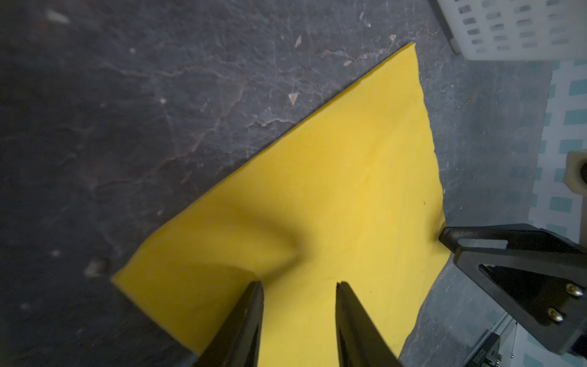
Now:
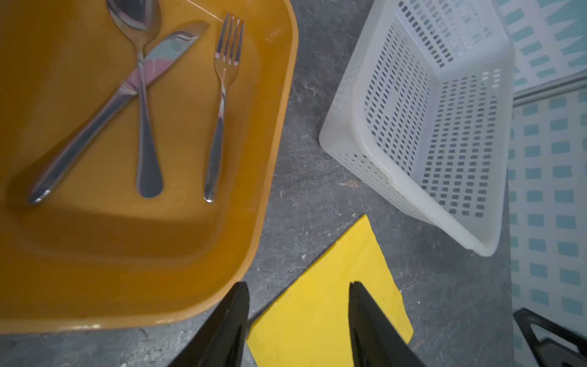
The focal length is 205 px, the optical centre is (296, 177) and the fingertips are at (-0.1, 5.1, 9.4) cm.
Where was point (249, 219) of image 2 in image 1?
out of view
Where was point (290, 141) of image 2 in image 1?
out of view
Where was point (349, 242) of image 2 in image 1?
[381, 90]
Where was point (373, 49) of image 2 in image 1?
out of view
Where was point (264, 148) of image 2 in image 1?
out of view
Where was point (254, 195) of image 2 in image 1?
out of view
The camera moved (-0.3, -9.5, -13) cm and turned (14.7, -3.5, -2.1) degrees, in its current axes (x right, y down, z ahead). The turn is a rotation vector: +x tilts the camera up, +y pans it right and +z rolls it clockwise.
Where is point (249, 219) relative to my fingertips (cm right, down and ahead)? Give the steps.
In image 1: out of view, so can't triangulate
Depth by eye ≈ 15.2 cm
Right of the camera ≈ -3.5 cm
Down from the camera ≈ 2.9 cm
Offset = (right, down, depth) - fingertips = (-3.5, 2.9, 15.2) - (-0.1, 5.1, 9.4) = (-3.4, -2.2, 5.8) cm
Is that point where the fingertips would close? no
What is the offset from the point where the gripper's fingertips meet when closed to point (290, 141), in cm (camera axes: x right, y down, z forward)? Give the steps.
In image 1: out of view, so can't triangulate
Depth by eye ≈ 23.8 cm
Right of the camera ≈ -0.8 cm
Down from the camera ≈ -3.9 cm
Offset = (right, down, depth) - fingertips = (-0.8, -3.9, 23.8) - (-0.1, 5.1, 9.4) = (-0.7, -9.0, 14.4) cm
Is that point where the fingertips would close? no
